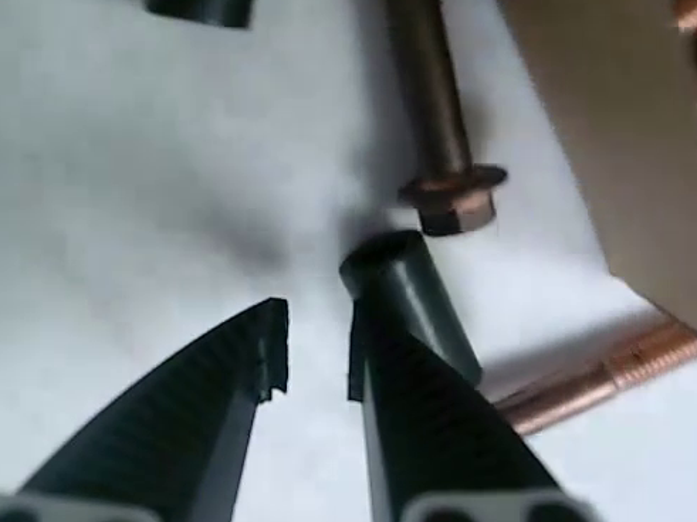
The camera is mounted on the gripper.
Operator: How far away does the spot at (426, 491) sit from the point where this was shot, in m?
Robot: 0.08
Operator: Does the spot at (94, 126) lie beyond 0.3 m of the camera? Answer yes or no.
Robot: No
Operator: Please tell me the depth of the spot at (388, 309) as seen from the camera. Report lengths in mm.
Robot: 123
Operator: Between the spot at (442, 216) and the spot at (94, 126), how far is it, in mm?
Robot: 66
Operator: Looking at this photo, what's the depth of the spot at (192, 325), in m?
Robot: 0.13
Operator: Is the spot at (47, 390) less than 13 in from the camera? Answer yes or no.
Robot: Yes
